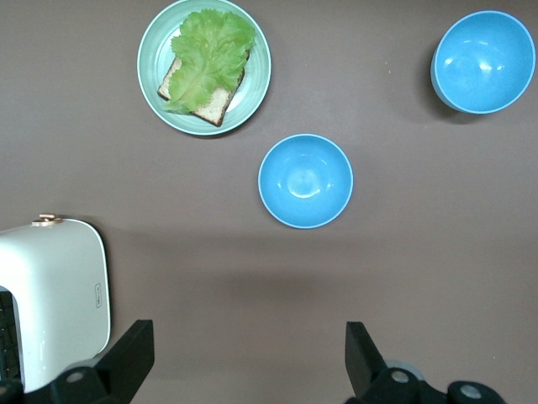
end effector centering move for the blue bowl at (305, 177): Right 62 millimetres / up 76 millimetres
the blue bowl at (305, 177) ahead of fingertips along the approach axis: 352 millimetres
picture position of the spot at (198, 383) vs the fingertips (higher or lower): Lower
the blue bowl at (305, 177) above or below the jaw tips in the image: Above
